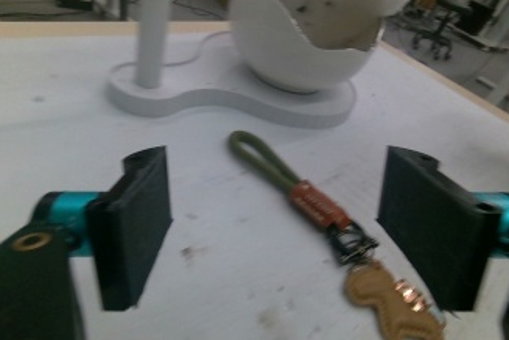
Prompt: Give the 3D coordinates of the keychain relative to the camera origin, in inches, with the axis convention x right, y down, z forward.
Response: (3.3, 3.1, 7.0)

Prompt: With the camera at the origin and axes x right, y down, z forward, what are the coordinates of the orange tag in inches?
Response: (1.8, 1.0, 8.3)

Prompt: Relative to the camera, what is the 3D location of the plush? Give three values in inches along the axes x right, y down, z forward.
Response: (2.9, -5.2, 10.9)

